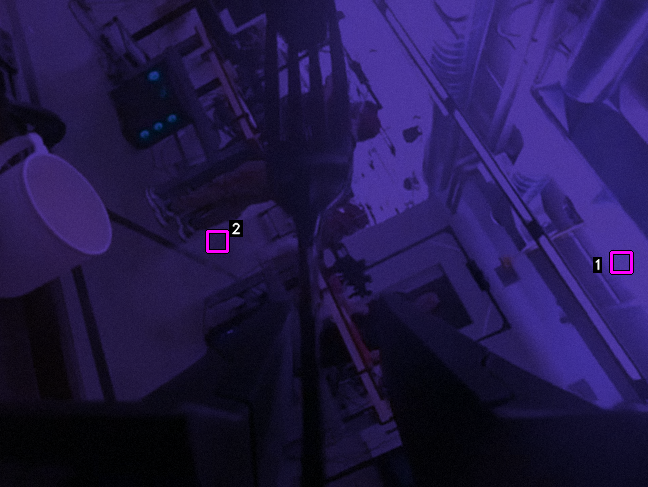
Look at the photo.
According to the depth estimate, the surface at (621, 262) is 3.08 m from the camera.
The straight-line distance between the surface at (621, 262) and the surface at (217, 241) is 3.20 m.
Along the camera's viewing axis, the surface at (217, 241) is 4.14 m out.
